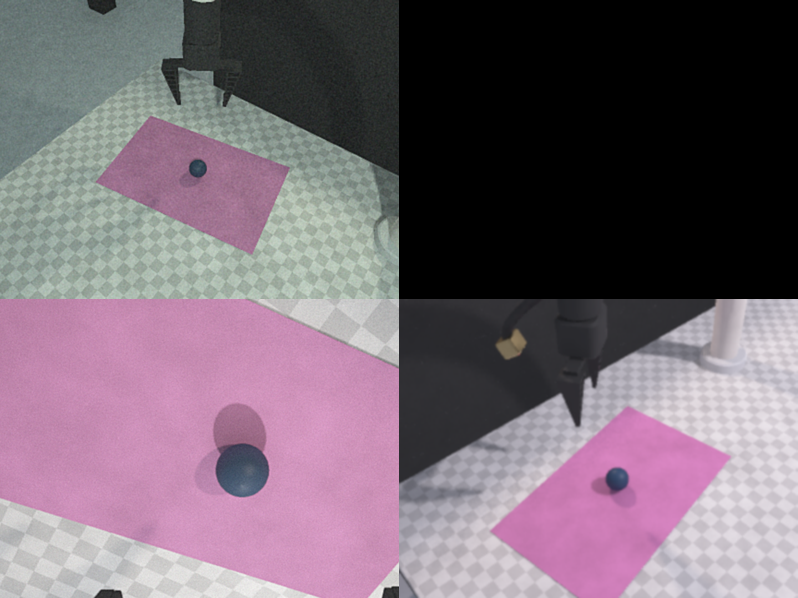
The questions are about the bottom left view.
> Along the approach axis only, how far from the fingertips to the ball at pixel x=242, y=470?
11.9 centimetres
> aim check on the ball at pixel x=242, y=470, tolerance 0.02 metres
no
